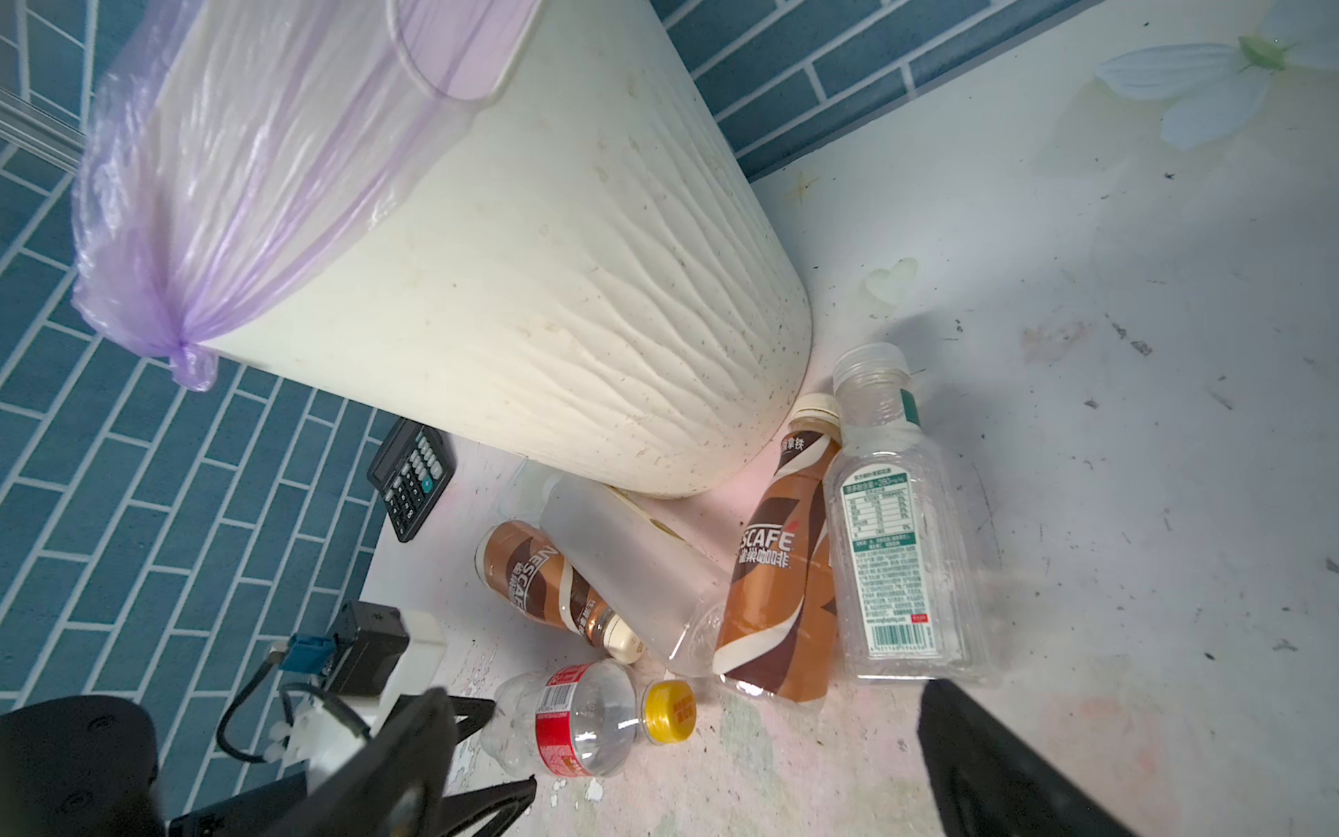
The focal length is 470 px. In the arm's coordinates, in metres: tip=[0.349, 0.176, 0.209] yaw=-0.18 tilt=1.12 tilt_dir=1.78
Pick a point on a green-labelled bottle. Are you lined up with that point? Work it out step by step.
Green-labelled bottle: pixel (905, 552)
Spot straight below the gripper: (923, 716)
Offset right in the image ≈ 0.021 m (measured parallel to the ground, though from here the point appears left of the landing spot)
Offset up in the image ≈ 0.058 m
Image right, in the arm's axes = (cos(yaw), sin(yaw)) = (cos(-0.18), sin(-0.18)) = (0.984, -0.179)
Image up, in the arm's axes = (-sin(yaw), cos(yaw)) = (0.179, 0.984)
Move = offset right * image right + offset up * image up = 0.021 * (0.984, -0.179) + 0.058 * (0.179, 0.984) = (0.031, 0.053) m
Target = tip + move = (0.349, 0.176) + (0.031, 0.053) = (0.380, 0.229) m
Distance to move = sqrt(0.031^2 + 0.053^2) = 0.061 m
Lined up (within 0.02 m)? 0.061 >= 0.02, so no
